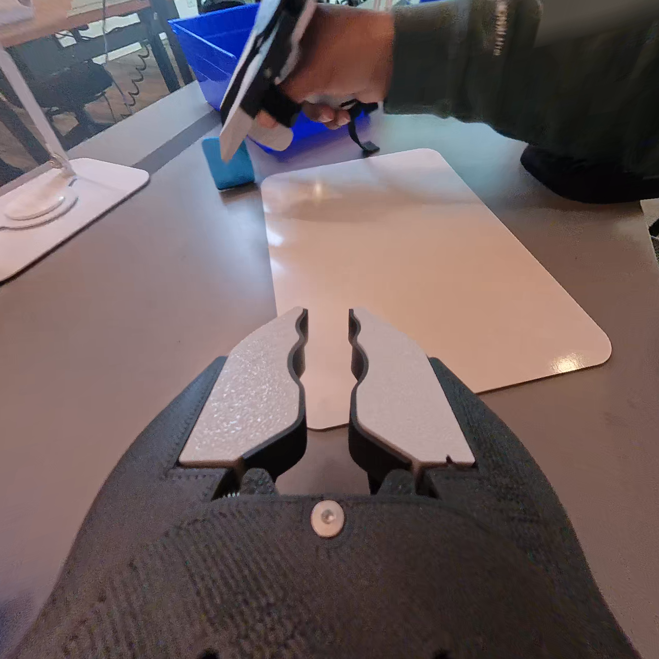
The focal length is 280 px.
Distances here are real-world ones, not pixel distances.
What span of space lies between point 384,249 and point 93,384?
0.264 metres

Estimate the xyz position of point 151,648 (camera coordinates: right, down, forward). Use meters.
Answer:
(-0.024, 0.042, 0.037)

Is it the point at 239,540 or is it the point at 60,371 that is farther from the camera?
the point at 60,371

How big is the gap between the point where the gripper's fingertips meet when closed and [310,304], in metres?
0.091

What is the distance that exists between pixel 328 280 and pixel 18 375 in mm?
255

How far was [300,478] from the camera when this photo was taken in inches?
6.40

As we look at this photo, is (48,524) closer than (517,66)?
Yes

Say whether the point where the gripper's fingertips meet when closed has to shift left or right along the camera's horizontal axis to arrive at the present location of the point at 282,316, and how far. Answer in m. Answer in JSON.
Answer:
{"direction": "left", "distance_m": 0.020}

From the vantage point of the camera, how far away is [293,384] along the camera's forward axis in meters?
0.084

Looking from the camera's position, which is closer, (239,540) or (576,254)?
(239,540)

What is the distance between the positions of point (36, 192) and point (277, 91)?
346mm

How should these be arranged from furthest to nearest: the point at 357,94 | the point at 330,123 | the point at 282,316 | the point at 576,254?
1. the point at 330,123
2. the point at 357,94
3. the point at 576,254
4. the point at 282,316

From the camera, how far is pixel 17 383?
21.1 centimetres

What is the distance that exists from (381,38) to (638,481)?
0.359 metres

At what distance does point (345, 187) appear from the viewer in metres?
0.327

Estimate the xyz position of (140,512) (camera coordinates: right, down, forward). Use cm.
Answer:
(-3.7, 3.6, 5.4)

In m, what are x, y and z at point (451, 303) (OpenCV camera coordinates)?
(0.099, -0.021, 0.224)

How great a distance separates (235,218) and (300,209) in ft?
0.242

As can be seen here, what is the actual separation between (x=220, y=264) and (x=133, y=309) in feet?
0.281

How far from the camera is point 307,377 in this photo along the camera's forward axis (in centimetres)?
19.7

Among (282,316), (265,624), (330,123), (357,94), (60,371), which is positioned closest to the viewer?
(265,624)

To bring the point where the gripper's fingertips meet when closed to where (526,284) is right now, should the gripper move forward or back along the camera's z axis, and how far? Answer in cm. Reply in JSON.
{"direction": "forward", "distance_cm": 8.5}

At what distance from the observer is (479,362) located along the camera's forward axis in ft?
0.637

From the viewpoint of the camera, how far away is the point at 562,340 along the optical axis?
0.653 feet

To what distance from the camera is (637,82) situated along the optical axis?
8.19 inches

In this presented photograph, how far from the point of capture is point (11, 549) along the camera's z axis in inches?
6.00

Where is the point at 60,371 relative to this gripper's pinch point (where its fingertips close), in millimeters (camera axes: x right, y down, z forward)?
(-207, 42, 69)
